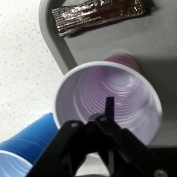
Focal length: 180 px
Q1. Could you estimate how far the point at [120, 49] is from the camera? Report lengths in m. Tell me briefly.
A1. The camera is 0.242 m from the point at [120, 49].

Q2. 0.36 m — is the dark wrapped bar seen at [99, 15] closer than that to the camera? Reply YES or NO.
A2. YES

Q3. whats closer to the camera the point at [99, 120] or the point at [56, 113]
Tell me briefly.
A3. The closer one is the point at [99, 120].

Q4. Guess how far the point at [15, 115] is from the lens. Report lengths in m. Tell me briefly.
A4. It's about 0.331 m away.

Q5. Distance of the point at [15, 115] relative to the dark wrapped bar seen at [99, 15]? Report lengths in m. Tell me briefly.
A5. Best guess: 0.222 m.

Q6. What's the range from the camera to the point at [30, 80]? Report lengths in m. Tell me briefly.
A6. The point at [30, 80] sits about 0.297 m away.

